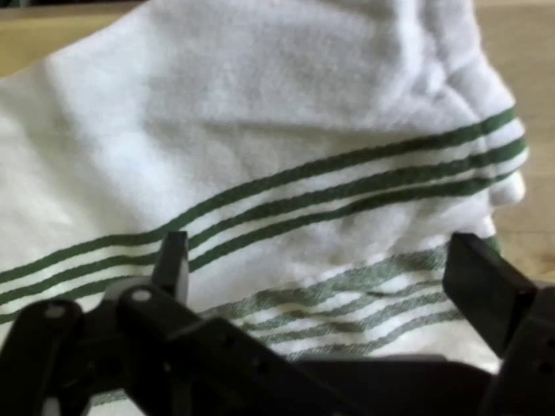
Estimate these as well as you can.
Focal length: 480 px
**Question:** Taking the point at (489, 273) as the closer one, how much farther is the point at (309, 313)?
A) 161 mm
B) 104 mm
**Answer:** B

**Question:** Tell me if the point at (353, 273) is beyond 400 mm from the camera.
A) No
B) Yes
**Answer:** A

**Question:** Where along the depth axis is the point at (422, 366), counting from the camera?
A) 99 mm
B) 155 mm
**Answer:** A

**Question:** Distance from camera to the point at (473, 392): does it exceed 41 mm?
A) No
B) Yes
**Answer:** B

